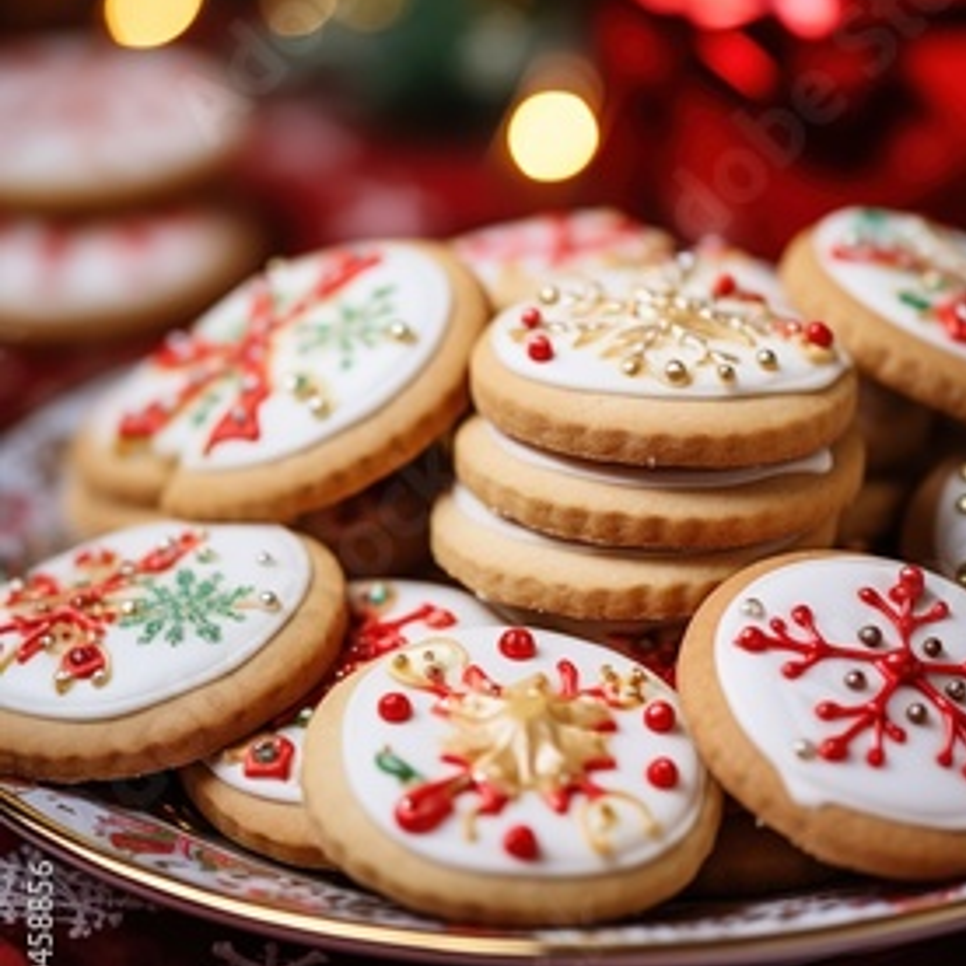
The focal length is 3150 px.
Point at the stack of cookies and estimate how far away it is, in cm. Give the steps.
Position in the image: (645, 442)
Edges: (435, 551), (834, 344)
Apparent span = √((834 − 435)² + (551 − 344)²) = 449 px
Real span ≈ 7.1 cm
Distance from the camera = focal length × real span / apparent span = 3150 × 7.1 / 449 = 49.8 cm
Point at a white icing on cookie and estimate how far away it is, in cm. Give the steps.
Position in the image: (523, 754)
Edges: (341, 726), (705, 785)
Apparent span = √((705 − 341)² + (785 − 726)²) = 369 px
Real span ≈ 5.4 cm
Distance from the camera = focal length × real span / apparent span = 3150 × 5.4 / 369 = 46.1 cm
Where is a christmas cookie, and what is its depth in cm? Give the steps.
Position in the image: (292, 386)
Edges: (89, 481), (481, 295)
Apparent span = √((481 − 89)² + (481 − 295)²) = 434 px
Real span ≈ 7.4 cm
Distance from the camera = focal length × real span / apparent span = 3150 × 7.4 / 434 = 53.7 cm
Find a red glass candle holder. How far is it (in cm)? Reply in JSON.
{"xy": [852, 29], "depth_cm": 62.0}
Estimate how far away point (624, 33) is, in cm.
65.9
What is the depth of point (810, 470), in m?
0.50
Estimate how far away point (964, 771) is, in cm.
46.5
